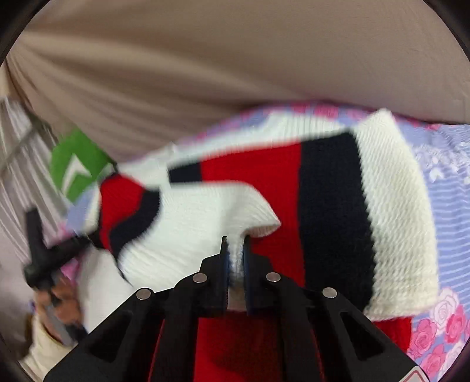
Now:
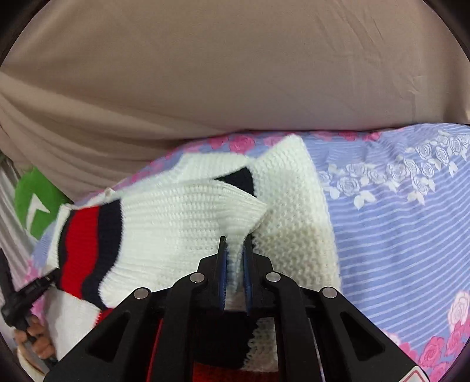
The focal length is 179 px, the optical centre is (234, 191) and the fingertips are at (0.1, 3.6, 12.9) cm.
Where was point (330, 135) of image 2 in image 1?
[401, 118]
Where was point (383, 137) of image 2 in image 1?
[442, 129]
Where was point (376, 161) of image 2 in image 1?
[440, 146]
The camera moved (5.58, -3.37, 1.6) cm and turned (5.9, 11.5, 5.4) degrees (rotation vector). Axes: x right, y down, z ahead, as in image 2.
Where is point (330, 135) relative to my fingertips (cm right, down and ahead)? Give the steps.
Same point in image 1: (401, 118)
Lens distortion: too large to triangulate
Estimated depth ≈ 23.2 cm
Right of the camera ≈ 14.3 cm
Down from the camera ≈ -8.5 cm
From the fingertips = (right, down, depth) − fingertips = (14.3, -8.5, 23.2) − (0.1, 3.6, 12.9) = (14.2, -12.1, 10.3) cm
If I closed now, would that point be between the fingertips? no
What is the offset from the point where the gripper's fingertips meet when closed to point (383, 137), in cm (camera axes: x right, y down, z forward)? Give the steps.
Same point in image 1: (442, 129)
Lens distortion: too large to triangulate
Estimated depth ≈ 18.4 cm
Right of the camera ≈ 21.7 cm
Down from the camera ≈ -7.9 cm
From the fingertips = (right, down, depth) − fingertips = (21.7, -7.9, 18.4) − (0.1, 3.6, 12.9) = (21.6, -11.5, 5.5) cm
If I closed now, would that point be between the fingertips? no
